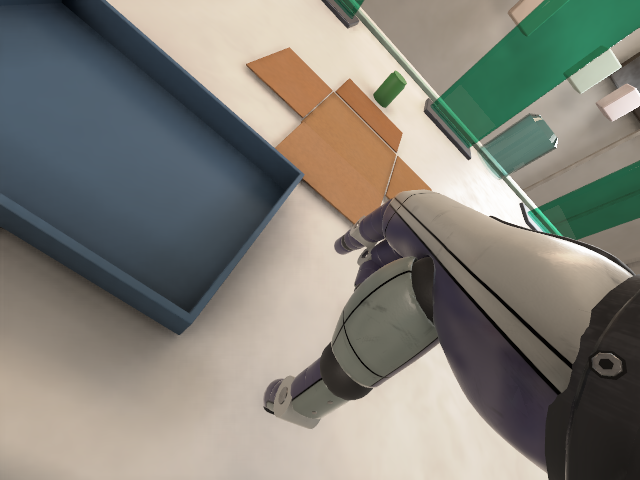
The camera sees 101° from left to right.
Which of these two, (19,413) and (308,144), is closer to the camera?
(19,413)

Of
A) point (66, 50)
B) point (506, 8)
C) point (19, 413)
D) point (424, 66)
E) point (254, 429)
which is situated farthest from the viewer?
point (424, 66)

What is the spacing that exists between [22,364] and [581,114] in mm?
2977

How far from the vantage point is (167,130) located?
0.200 meters

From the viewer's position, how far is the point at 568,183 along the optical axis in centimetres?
231.2

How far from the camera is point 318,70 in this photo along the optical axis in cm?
41.2

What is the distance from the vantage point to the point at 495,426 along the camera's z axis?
0.181 feet

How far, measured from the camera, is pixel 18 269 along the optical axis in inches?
4.86

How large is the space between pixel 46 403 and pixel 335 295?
17.5cm

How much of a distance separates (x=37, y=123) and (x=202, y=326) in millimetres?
150

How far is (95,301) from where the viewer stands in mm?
134

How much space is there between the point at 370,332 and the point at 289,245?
0.488 feet

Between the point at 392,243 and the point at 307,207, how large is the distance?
156mm

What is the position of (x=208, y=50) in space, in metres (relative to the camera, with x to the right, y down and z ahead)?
(-0.117, -0.199, 0.277)

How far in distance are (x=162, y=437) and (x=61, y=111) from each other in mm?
195

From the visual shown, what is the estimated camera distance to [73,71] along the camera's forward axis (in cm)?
17.8

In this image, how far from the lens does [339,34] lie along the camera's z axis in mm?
551

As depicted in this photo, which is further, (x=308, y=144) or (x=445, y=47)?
(x=445, y=47)

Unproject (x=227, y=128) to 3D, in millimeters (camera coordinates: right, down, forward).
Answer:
(-77, -93, 221)

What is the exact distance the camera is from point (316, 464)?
0.524 ft

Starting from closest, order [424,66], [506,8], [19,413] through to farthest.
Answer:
[19,413] → [506,8] → [424,66]

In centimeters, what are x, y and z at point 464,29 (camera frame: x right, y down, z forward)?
(103.5, -150.7, 189.1)

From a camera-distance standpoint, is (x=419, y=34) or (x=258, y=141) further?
(x=419, y=34)
